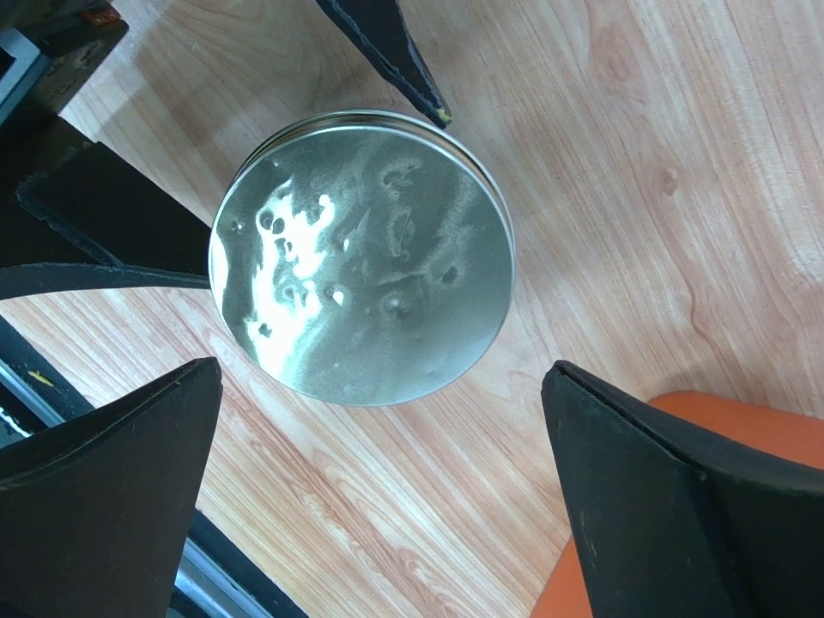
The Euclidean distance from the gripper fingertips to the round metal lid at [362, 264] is 29 millimeters.
